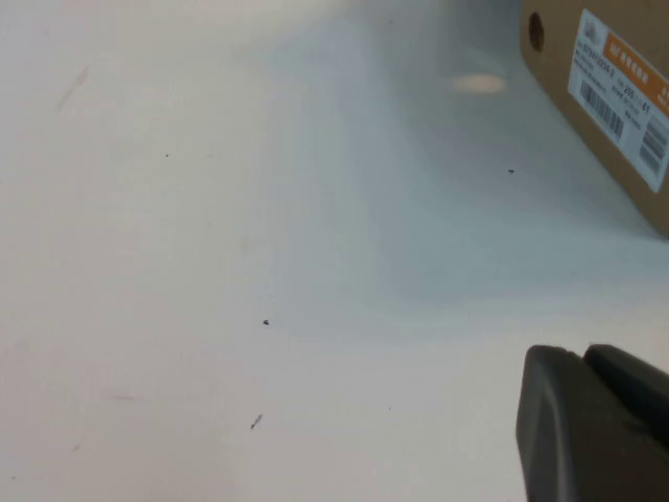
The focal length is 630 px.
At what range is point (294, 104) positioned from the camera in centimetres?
42.7

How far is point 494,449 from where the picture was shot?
23.3cm

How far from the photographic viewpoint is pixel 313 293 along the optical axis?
29.6cm

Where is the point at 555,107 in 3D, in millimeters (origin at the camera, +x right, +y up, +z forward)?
(142, 100, 405)

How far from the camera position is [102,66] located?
0.48 metres

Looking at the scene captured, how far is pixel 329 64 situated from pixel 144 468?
0.33 m

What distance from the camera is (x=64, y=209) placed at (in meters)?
0.35

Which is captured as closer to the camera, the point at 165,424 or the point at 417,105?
the point at 165,424

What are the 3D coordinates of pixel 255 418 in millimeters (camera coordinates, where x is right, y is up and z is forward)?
(-29, -60, 247)

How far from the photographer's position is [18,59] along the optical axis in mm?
494

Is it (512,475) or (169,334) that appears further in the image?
(169,334)

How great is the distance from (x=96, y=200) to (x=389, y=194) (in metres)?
0.16

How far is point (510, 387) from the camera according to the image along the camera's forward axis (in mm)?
253

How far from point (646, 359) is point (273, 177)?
0.696 ft

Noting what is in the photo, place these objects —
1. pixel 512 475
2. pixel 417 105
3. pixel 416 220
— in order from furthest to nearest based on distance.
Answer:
pixel 417 105 > pixel 416 220 > pixel 512 475

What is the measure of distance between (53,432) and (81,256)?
4.08 inches

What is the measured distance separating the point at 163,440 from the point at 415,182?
195 millimetres

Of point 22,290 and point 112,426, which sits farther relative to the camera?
point 22,290

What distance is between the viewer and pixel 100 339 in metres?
0.28

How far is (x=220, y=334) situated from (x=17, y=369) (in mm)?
85

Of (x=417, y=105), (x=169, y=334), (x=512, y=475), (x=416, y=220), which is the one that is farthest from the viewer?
(x=417, y=105)

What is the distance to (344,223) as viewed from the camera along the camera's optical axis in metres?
0.33

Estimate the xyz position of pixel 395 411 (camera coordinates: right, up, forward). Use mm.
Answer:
(25, -57, 247)
